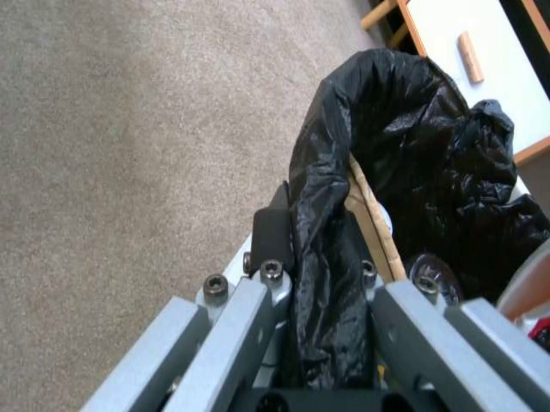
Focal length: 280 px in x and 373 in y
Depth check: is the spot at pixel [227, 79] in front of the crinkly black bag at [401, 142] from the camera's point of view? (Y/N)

N.

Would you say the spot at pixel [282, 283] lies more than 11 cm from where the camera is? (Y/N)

N.

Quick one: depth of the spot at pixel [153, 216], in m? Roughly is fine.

0.37 m.

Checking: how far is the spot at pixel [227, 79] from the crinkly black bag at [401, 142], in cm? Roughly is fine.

43 cm.

